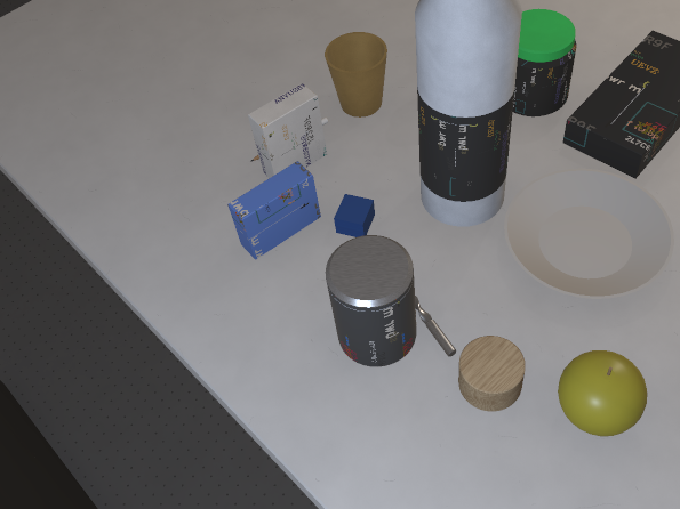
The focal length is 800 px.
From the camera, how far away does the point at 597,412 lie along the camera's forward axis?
2.058 feet

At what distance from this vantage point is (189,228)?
2.796 feet

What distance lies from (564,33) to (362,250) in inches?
13.96

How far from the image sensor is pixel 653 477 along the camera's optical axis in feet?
2.116

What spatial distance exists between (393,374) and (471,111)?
246 millimetres

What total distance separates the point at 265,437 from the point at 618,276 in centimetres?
36.3

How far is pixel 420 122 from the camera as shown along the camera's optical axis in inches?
29.30

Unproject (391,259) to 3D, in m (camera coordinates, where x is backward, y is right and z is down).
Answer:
(-0.666, 0.043, 0.004)

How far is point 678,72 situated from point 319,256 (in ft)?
1.458

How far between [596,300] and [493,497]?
21.8cm

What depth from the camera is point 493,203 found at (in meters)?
0.802

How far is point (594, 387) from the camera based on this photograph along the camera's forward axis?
2.064 feet

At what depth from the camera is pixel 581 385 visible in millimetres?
636

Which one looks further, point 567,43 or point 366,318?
point 567,43

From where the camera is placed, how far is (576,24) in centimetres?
98.5

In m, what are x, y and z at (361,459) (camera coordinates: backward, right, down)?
(-0.681, 0.019, 0.175)

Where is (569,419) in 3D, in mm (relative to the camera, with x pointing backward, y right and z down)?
(-656, 190, 137)

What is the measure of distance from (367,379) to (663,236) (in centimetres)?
31.7

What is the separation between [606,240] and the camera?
2.569ft
